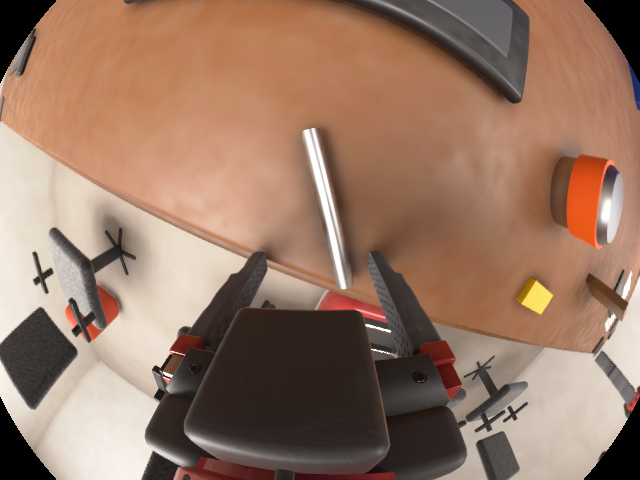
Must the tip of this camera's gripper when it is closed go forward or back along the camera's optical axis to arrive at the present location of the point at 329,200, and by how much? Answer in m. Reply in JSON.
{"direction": "back", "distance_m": 0.026}

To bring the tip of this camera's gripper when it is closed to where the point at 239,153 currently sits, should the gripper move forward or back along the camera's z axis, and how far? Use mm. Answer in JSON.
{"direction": "back", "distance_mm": 24}

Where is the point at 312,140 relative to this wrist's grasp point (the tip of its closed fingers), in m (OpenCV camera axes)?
(-0.003, -0.080, -0.040)

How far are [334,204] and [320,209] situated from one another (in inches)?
0.40

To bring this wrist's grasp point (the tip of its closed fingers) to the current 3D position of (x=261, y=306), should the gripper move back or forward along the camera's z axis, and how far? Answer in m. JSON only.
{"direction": "forward", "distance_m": 0.941}

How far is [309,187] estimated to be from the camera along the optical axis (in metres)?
0.152

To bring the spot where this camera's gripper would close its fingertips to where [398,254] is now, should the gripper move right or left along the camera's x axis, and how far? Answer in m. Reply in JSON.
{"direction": "right", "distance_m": 0.067}

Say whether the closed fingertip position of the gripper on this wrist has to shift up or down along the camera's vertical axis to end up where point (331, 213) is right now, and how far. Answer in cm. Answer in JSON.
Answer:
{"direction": "up", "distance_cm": 3.5}

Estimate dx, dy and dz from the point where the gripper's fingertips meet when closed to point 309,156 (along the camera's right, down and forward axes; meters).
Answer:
(-0.005, -0.071, -0.035)

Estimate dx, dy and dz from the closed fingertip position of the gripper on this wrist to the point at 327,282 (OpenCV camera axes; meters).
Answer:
(0.009, 0.020, 0.017)

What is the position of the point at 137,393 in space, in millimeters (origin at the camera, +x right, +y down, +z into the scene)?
(-2864, 2409, 1857)

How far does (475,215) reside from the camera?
155mm

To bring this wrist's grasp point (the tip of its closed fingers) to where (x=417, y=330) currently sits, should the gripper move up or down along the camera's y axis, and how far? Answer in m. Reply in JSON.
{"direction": "down", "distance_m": 0.022}

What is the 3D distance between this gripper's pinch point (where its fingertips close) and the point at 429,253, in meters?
0.097

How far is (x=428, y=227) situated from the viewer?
16.1 centimetres

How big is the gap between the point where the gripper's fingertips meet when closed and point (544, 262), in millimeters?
300

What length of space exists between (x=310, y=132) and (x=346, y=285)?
11.5 centimetres

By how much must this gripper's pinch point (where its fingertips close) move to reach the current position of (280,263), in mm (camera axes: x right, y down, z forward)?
(-31, 3, 8)

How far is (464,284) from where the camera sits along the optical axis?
0.591ft
